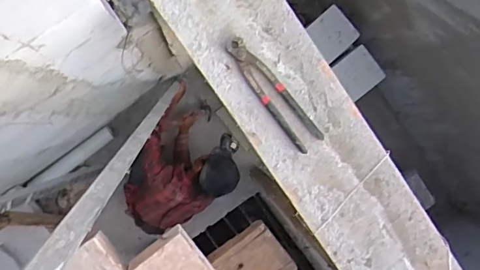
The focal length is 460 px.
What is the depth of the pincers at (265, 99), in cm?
75.8
